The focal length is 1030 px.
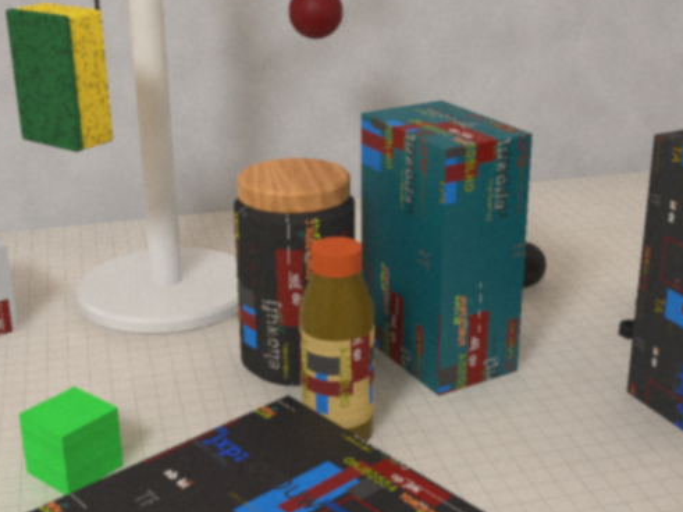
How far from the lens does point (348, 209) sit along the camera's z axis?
67.2cm

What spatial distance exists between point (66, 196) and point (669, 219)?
0.57 meters

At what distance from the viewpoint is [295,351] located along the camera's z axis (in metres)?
0.69

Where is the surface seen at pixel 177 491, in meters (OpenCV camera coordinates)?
(-0.086, 0.123, 0.544)

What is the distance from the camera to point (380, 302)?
2.400 ft

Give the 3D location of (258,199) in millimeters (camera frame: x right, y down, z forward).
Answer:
(-53, -36, 655)

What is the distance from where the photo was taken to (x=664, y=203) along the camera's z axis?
0.62 meters

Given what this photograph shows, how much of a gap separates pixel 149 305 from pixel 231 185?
24.7cm

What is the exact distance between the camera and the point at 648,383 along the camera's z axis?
669 mm

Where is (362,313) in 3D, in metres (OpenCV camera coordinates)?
(0.012, 0.034, 0.603)

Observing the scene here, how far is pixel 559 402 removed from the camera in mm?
681

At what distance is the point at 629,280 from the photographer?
0.86 m

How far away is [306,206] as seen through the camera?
2.134 ft

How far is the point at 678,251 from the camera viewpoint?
62.2 centimetres
